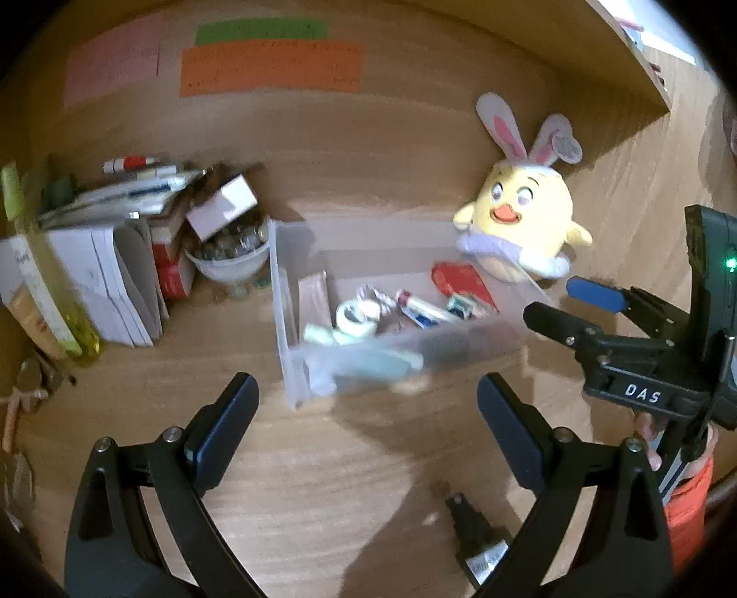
Which is closer to the camera if you compare the spot at pixel (399, 416) and the spot at pixel (510, 247)? Answer in a sentence.
From the camera's viewpoint, the closer of the spot at pixel (399, 416) and the spot at pixel (510, 247) is the spot at pixel (399, 416).
Please report the distance between the lens and the spot at pixel (530, 378). Answer in a sentence.
From the look of it, the spot at pixel (530, 378) is 264 millimeters from the camera.
Would you say the spot at pixel (336, 75) sits under 400 millimeters away from the camera? (Y/N)
Y.
